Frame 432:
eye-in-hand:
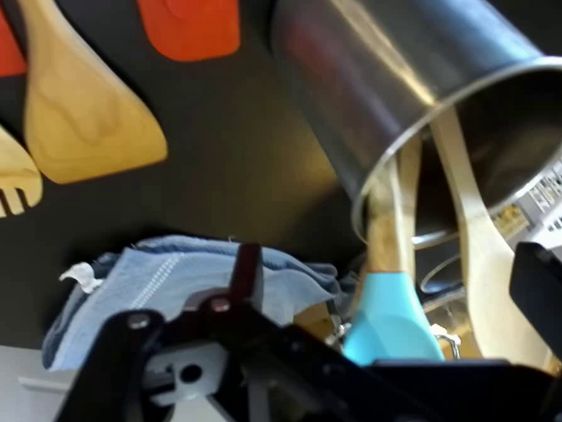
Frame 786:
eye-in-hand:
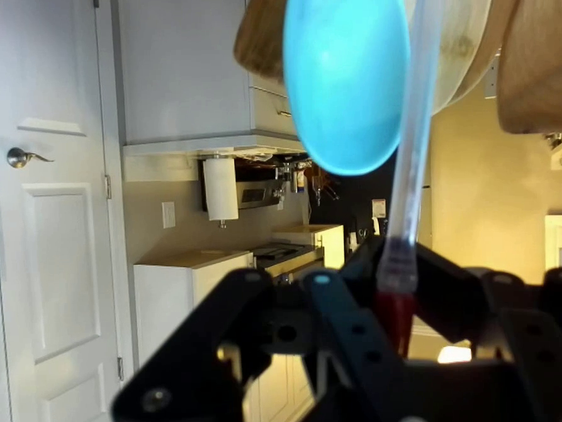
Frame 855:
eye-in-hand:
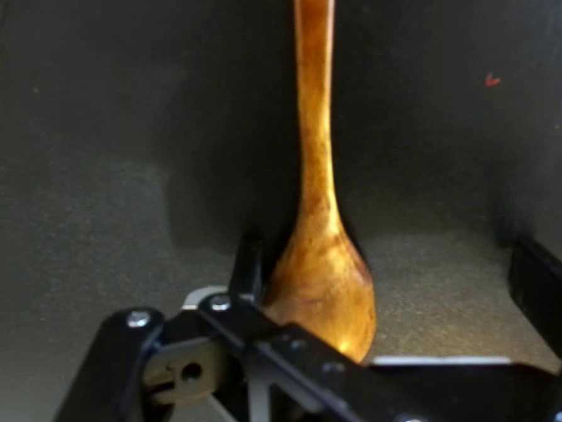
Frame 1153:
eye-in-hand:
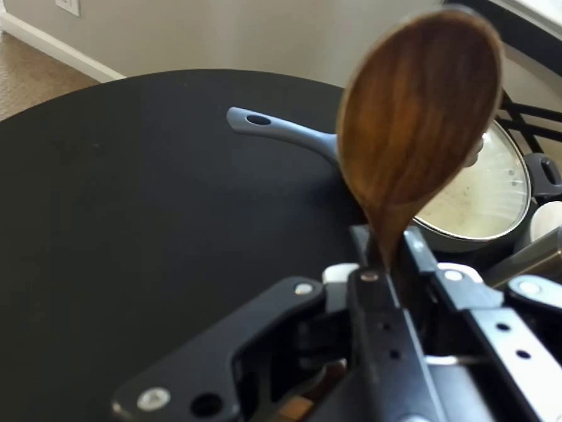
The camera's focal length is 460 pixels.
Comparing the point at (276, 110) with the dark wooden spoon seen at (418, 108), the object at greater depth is the point at (276, 110).
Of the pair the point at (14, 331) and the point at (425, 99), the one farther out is the point at (14, 331).
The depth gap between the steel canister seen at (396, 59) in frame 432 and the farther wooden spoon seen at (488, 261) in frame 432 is 6cm.
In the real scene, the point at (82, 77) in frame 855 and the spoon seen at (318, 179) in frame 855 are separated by 8cm, point to point.
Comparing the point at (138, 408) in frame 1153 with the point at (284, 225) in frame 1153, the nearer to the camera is the point at (138, 408) in frame 1153.
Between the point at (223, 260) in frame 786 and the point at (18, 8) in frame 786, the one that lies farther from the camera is the point at (223, 260) in frame 786.
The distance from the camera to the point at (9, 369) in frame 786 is 165cm.
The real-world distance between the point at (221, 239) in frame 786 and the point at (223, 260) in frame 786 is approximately 46cm.
